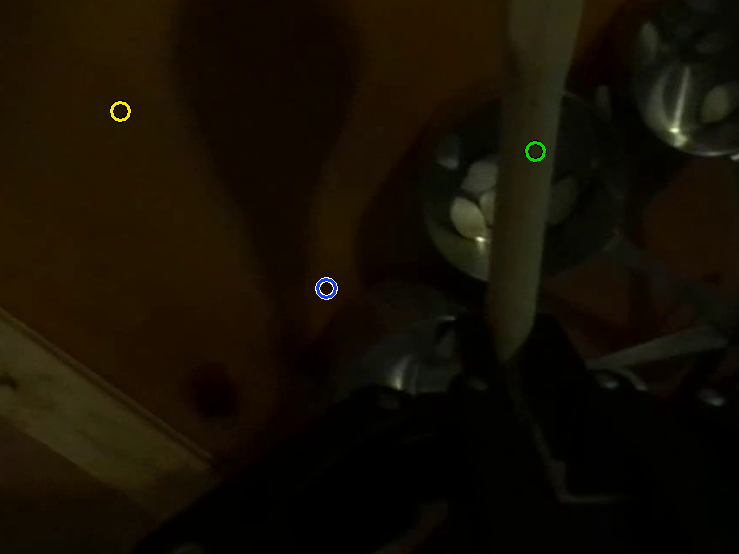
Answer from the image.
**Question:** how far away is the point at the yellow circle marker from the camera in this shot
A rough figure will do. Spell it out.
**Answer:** Two hundred thirty-five millimetres

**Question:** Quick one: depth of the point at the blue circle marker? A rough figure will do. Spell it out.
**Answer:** Two hundred seventy millimetres

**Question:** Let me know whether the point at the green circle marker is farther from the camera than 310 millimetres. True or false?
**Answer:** False

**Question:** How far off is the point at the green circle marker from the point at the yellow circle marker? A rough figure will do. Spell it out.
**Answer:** One hundred sixty-eight millimetres

